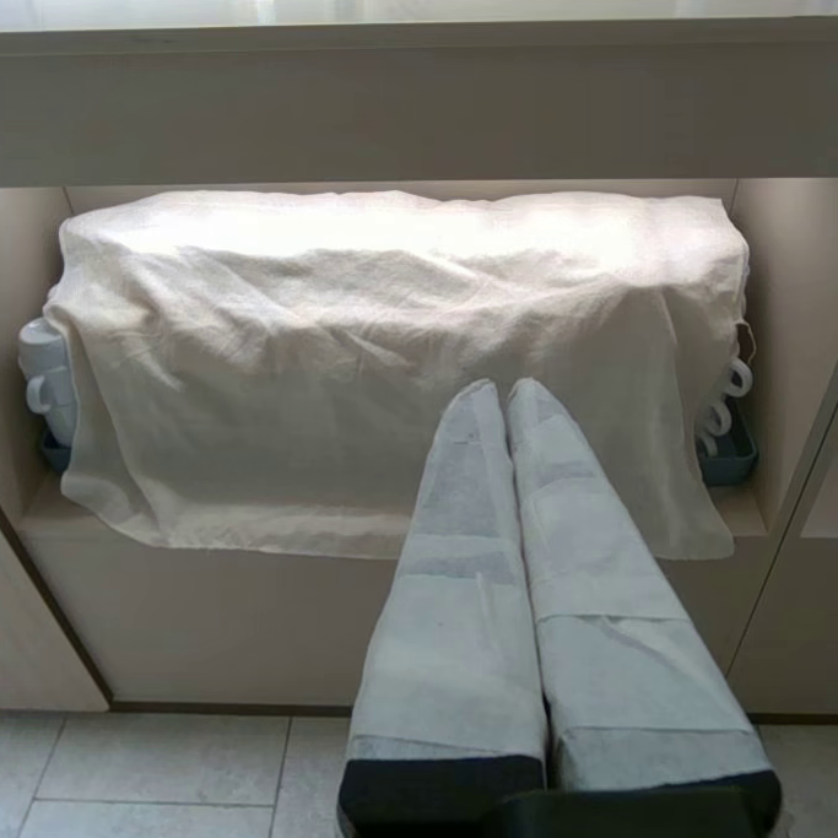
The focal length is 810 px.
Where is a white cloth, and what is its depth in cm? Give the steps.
Pixel: (284, 320)
Endpoints: (74, 375), (728, 375)
Apparent span = 728 - 74 = 654 px
Real span ≈ 67.4 cm
Depth = focal length × real span / apparent span = 810 × 67.4 / 654 = 83.5 cm
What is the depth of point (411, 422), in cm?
83.6
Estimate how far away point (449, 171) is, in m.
0.566
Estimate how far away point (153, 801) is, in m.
1.060
